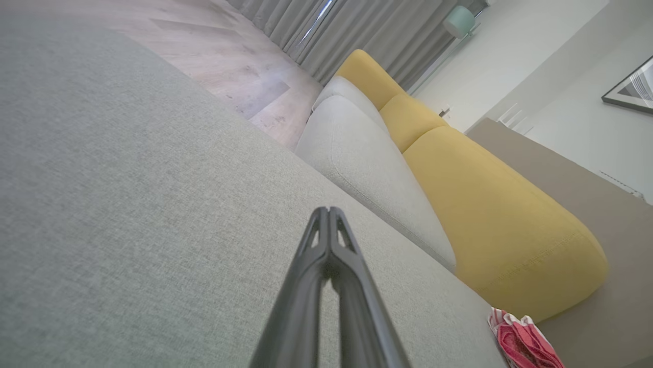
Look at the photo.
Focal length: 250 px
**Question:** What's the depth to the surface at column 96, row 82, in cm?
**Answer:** Roughly 21.8 cm.

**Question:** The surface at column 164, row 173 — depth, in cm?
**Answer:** Its depth is about 19.6 cm.

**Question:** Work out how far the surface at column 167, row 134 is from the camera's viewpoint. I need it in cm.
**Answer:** Approximately 23.0 cm.

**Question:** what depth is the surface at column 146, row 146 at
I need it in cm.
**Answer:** 20.3 cm.

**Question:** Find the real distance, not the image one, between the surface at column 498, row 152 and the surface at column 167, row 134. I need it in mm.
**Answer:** Looks like 1686 mm.

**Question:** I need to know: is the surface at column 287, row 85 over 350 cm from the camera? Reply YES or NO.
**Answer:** NO

